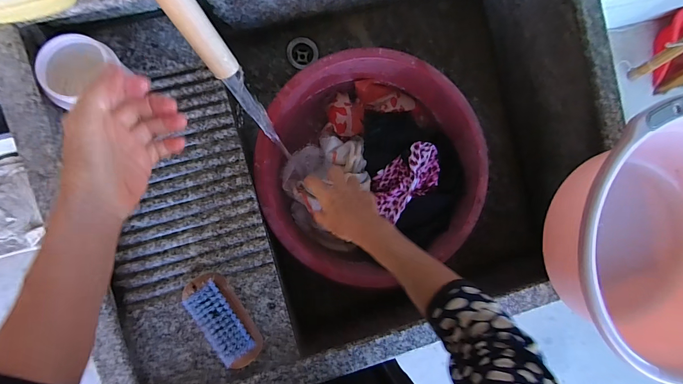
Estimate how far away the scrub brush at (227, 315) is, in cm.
45.1
